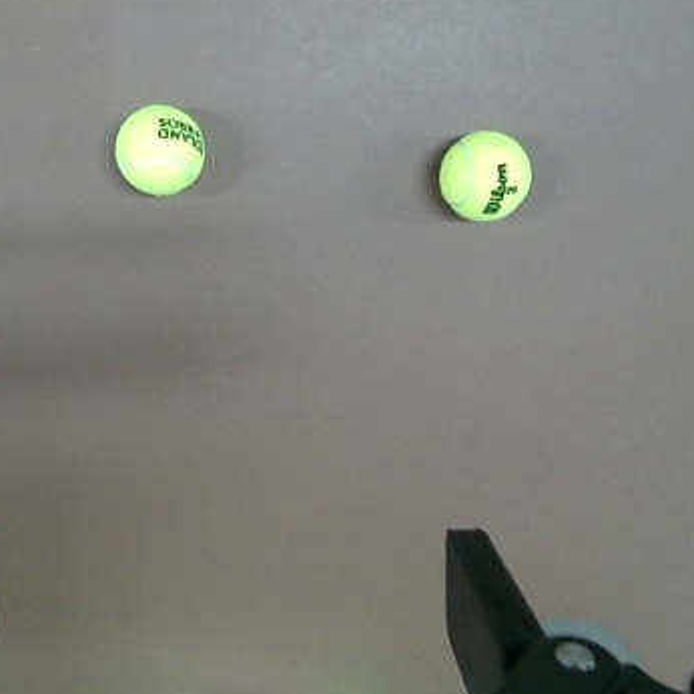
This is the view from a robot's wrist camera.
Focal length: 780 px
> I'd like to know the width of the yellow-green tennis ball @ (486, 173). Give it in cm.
I'd put it at 7 cm.
